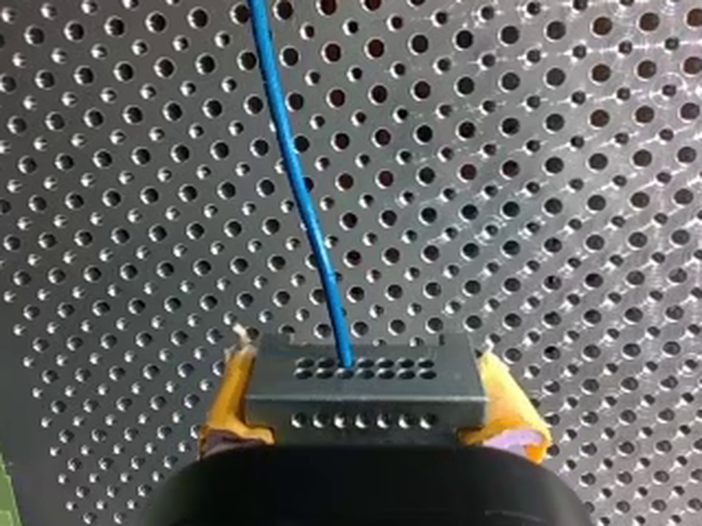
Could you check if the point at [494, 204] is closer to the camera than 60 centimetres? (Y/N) Y
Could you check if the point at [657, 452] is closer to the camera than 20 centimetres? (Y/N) N
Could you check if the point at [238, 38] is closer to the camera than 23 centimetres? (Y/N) N
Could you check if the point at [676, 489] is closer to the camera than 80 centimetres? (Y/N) Y
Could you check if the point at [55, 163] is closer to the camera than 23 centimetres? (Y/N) N
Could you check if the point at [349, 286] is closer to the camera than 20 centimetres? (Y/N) N
